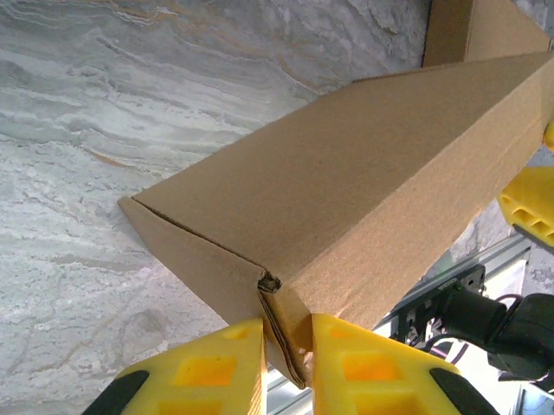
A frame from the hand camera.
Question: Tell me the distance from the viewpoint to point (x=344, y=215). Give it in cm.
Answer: Around 10.2 cm.

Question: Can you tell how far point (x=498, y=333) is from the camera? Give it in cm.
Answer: 37.0 cm.

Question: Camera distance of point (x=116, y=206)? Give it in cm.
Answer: 18.7 cm.

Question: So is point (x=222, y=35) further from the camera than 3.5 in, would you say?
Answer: Yep

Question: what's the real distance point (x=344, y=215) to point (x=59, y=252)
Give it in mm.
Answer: Approximately 154 mm.

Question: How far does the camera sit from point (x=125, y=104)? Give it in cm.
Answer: It's 18.1 cm away.

